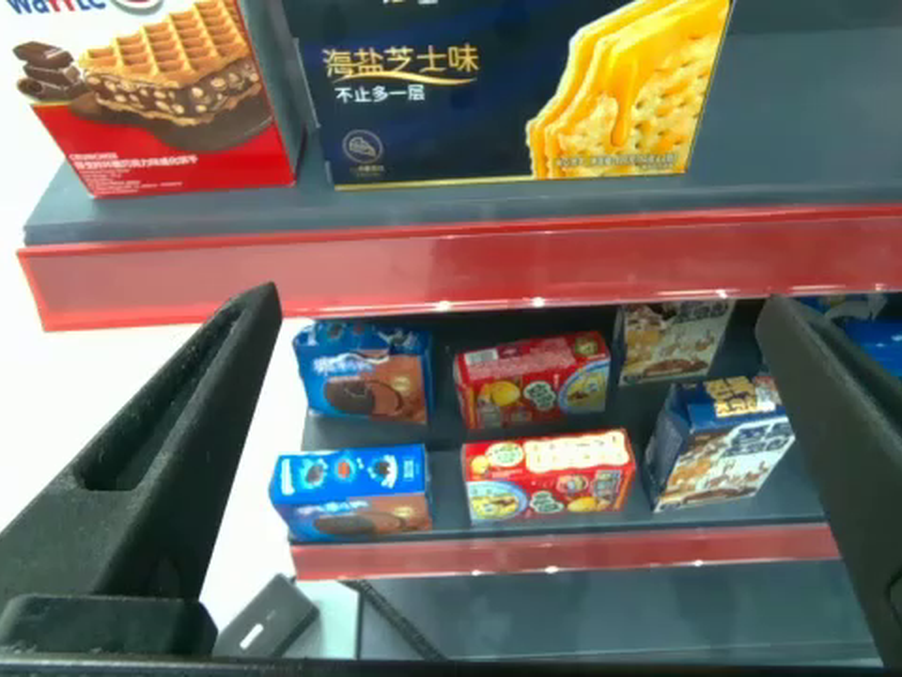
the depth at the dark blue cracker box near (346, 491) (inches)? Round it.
18in.
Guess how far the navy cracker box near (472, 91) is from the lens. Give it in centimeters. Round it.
20cm.
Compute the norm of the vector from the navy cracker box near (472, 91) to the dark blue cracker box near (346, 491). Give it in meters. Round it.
0.33m.
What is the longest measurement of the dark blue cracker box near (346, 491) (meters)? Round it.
0.12m.
